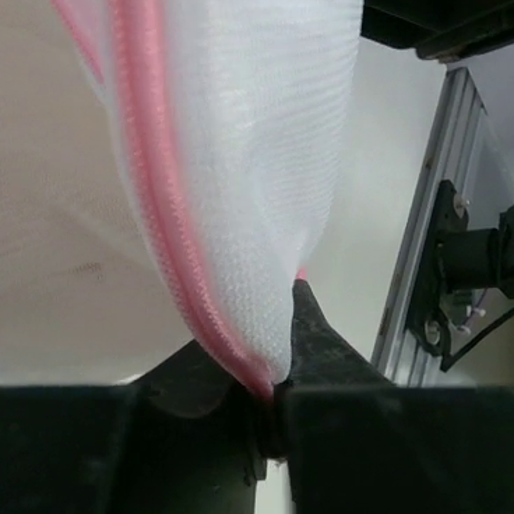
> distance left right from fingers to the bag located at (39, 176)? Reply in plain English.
Probably 9.7 cm left.
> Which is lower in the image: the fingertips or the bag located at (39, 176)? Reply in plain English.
In the image, the fingertips appear lower than the bag located at (39, 176).
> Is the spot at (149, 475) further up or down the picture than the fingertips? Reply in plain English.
In the picture, the spot at (149, 475) appears further down.
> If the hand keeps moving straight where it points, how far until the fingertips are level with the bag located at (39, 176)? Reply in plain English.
Something like 7.0 cm.
